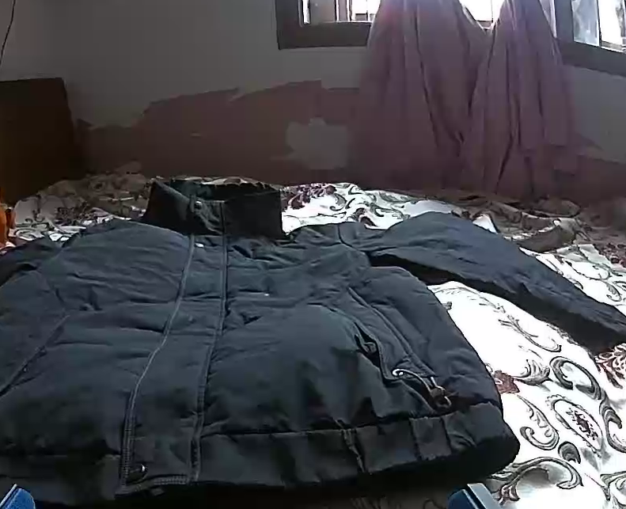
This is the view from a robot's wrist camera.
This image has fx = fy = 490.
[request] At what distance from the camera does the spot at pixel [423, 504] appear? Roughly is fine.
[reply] 28 cm.
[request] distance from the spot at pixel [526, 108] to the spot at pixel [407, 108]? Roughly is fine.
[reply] 35 cm.
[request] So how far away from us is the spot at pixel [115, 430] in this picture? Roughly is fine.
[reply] 31 cm.
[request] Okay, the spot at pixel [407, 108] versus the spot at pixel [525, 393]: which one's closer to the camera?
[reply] The spot at pixel [525, 393].
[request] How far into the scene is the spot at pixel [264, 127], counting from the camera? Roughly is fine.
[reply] 157 cm.
